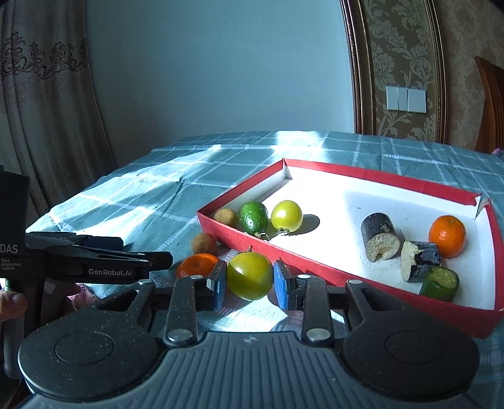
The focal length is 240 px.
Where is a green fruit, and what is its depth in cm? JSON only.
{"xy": [253, 217], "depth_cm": 24.8}
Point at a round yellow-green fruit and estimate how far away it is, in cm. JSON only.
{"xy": [250, 276], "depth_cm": 13.2}
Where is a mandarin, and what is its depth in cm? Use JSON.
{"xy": [447, 240], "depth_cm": 16.2}
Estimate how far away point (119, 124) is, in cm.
103.5
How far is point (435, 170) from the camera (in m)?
0.343
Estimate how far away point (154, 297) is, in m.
0.083
